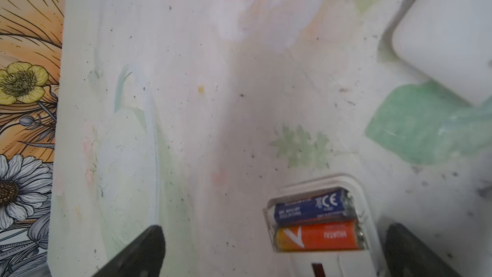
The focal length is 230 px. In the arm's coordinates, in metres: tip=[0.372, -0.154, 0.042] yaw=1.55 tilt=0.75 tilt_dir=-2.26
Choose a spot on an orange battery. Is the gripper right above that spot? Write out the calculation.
Orange battery: pixel (319, 235)
Spot straight below the gripper: (304, 215)
Offset right in the image ≈ 0.008 m
Offset up in the image ≈ -0.008 m
Image right, in the arm's axes = (cos(yaw), sin(yaw)) = (cos(1.55), sin(1.55)) = (0.021, 1.000)
Image up, in the arm's axes = (-sin(yaw), cos(yaw)) = (-1.000, 0.021)
Move = offset right × image right + offset up × image up = 0.008 × (0.021, 1.000) + (-0.008) × (-1.000, 0.021) = (0.008, 0.008) m
New position = tip + move = (0.372, -0.154) + (0.008, 0.008) = (0.380, -0.146) m
Distance to move = √(0.008² + 0.008²) = 0.011 m
Lined up (within 0.02 m)? 0.011 < 0.02, so yes
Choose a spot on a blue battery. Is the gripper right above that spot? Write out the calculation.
Blue battery: pixel (311, 208)
Spot straight below the gripper: (304, 215)
Offset right in the image ≈ 0.004 m
Offset up in the image ≈ 0.004 m
Image right, in the arm's axes = (cos(yaw), sin(yaw)) = (cos(1.55), sin(1.55)) = (0.021, 1.000)
Image up, in the arm's axes = (-sin(yaw), cos(yaw)) = (-1.000, 0.021)
Move = offset right × image right + offset up × image up = 0.004 × (0.021, 1.000) + 0.004 × (-1.000, 0.021) = (-0.004, 0.004) m
New position = tip + move = (0.372, -0.154) + (-0.004, 0.004) = (0.368, -0.150) m
Distance to move = √((-0.004)² + 0.004²) = 0.006 m
Lined up (within 0.02 m)? 0.006 < 0.02, so yes
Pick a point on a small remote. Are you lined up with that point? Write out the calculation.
Small remote: pixel (353, 269)
Spot straight below the gripper: (304, 215)
Offset right in the image ≈ 0.023 m
Offset up in the image ≈ -0.020 m
Image right, in the arm's axes = (cos(yaw), sin(yaw)) = (cos(1.55), sin(1.55)) = (0.021, 1.000)
Image up, in the arm's axes = (-sin(yaw), cos(yaw)) = (-1.000, 0.021)
Move = offset right × image right + offset up × image up = 0.023 × (0.021, 1.000) + (-0.020) × (-1.000, 0.021) = (0.020, 0.023) m
New position = tip + move = (0.372, -0.154) + (0.020, 0.023) = (0.392, -0.131) m
Distance to move = √(0.020² + 0.023²) = 0.030 m
Lined up (within 0.02 m)? 0.030 ≥ 0.02, so no
